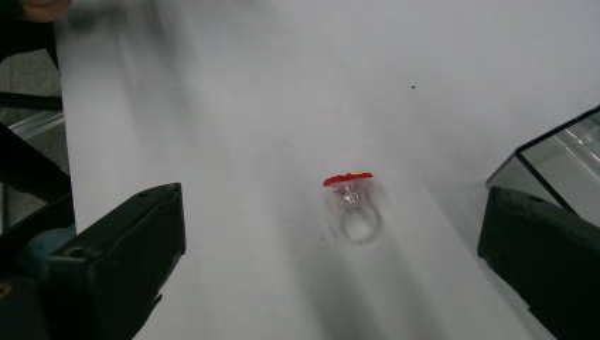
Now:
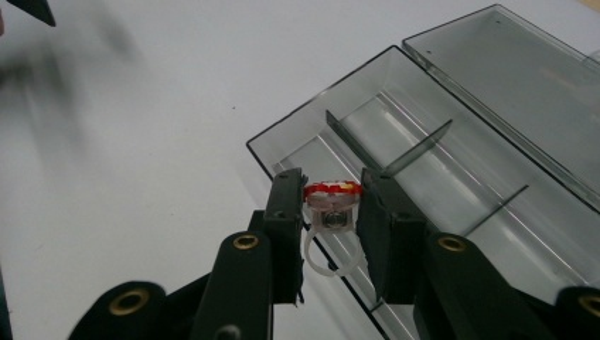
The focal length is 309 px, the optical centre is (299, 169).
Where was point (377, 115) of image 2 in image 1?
out of view
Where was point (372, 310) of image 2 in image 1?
out of view
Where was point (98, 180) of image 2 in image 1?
[211, 166]
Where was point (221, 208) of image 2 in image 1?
[403, 239]
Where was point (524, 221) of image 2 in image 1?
out of view
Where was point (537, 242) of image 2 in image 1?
out of view
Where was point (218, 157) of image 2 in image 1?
[393, 158]
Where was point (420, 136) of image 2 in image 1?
out of view
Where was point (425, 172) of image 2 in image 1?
out of view
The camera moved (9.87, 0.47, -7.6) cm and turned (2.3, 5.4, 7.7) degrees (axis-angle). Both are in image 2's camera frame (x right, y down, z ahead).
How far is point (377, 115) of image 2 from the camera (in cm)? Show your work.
Match in image 1: out of view, so can't triangulate
Depth ≈ 23.9 cm
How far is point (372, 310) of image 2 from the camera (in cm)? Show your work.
Match in image 1: out of view, so can't triangulate
Depth ≈ 18.4 cm
